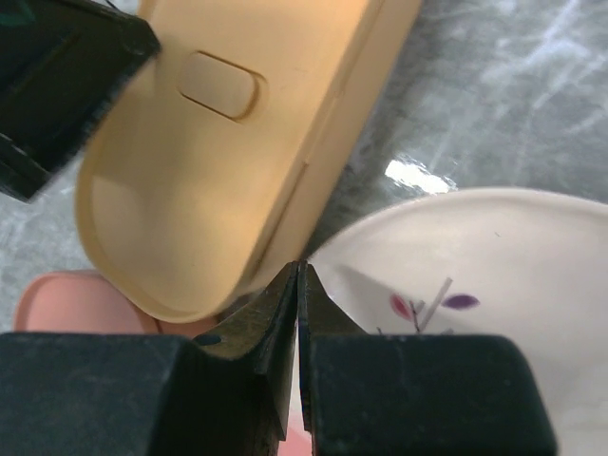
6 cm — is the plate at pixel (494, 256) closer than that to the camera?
No.
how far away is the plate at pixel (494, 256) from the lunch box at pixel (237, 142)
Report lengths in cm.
10.8 cm.
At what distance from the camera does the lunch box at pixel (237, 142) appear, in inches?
5.6 in.
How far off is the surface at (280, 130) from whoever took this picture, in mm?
134 mm.
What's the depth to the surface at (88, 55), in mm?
130 mm.
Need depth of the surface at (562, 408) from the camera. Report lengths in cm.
13.5 cm.
